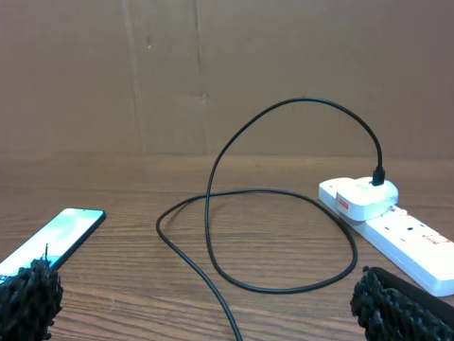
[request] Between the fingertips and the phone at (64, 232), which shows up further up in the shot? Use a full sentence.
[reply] In the shot, the phone at (64, 232) appears further up.
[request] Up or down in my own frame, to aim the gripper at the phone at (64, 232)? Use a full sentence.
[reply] In the end effector's frame, the vertical direction toward the phone at (64, 232) is down.
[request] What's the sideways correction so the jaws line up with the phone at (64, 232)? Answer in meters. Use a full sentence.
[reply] The off-center distance of the phone at (64, 232) from the gripper centerline is 0.210 m left.
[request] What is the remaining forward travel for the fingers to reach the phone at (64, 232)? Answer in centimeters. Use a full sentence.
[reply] Moving straight along its axis, the tool tip reaches the level of the phone at (64, 232) after 27.7 cm.
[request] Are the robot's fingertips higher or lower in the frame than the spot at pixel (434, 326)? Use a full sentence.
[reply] The robot's fingertips are higher in the frame.
